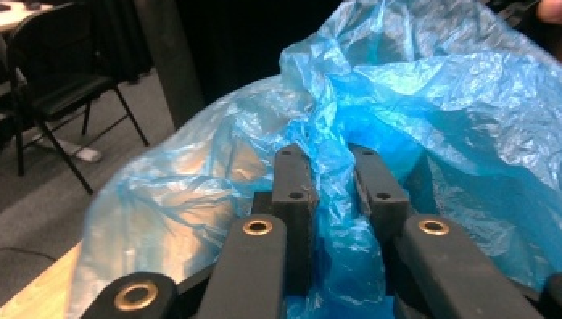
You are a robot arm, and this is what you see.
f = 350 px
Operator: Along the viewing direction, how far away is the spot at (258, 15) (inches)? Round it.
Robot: 49
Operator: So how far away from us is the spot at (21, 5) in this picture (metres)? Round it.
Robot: 1.59
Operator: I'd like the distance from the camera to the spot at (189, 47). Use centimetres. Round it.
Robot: 155
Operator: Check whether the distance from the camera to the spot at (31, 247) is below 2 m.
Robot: yes
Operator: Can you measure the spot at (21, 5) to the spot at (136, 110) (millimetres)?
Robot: 859
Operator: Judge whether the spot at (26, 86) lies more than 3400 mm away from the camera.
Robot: no
